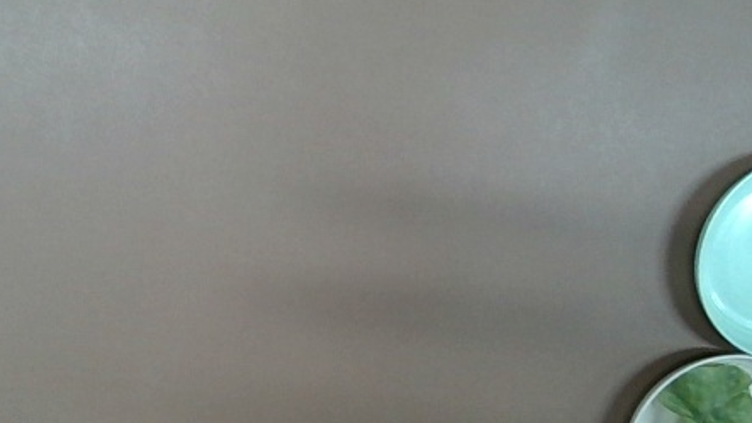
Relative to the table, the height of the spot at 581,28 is 0.0 cm.
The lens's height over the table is 59.3 cm.
